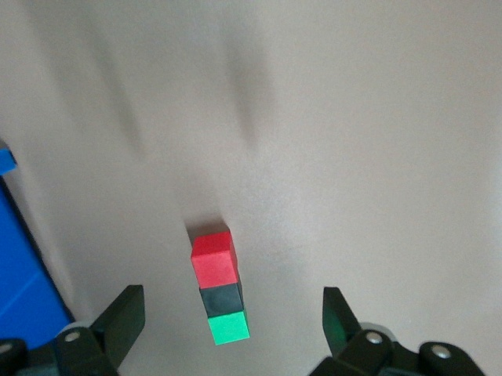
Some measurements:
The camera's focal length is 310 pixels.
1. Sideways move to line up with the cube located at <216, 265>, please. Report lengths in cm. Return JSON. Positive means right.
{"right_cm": -1.7}
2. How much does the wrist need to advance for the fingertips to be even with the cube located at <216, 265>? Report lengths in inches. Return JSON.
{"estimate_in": 2.5}
